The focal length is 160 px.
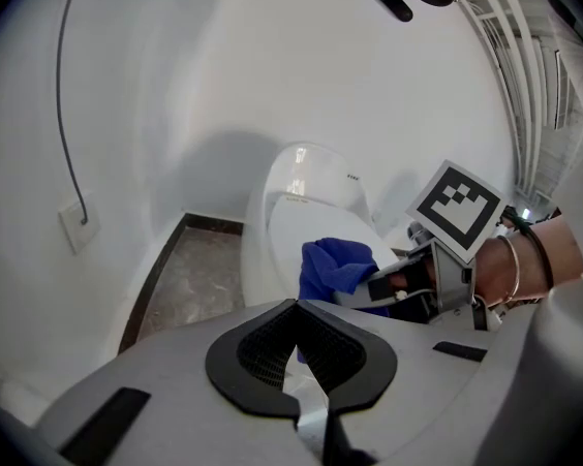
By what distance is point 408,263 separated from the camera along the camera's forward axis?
0.120 meters

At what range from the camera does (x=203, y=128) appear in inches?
22.78

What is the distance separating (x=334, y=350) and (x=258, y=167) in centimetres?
80.9

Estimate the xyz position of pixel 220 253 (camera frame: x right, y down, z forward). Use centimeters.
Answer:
(-38.2, 11.4, 80.0)

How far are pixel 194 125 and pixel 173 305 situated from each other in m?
0.788

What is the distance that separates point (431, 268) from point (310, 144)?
0.484m

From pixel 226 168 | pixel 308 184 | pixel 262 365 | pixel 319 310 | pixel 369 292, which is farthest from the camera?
pixel 226 168

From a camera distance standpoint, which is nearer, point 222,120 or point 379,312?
point 379,312

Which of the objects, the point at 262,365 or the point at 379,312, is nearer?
the point at 262,365

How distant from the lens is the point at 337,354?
0.226 ft

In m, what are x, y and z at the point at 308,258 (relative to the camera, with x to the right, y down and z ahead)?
(0.020, 0.031, 0.186)

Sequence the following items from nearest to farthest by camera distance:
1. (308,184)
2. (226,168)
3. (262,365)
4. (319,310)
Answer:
(262,365) → (319,310) → (308,184) → (226,168)

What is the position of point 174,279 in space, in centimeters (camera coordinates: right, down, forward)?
(-51.5, 21.1, 58.3)

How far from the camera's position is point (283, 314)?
0.307ft

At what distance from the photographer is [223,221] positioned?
0.884 metres

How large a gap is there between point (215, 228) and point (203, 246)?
0.149 meters

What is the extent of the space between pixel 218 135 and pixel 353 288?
2.636ft

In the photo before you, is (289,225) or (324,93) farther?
(324,93)

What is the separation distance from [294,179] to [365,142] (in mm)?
605

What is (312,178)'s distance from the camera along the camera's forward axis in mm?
510

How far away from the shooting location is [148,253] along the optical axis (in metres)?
0.493

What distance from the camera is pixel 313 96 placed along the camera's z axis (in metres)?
0.586

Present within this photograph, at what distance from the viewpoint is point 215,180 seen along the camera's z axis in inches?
29.07
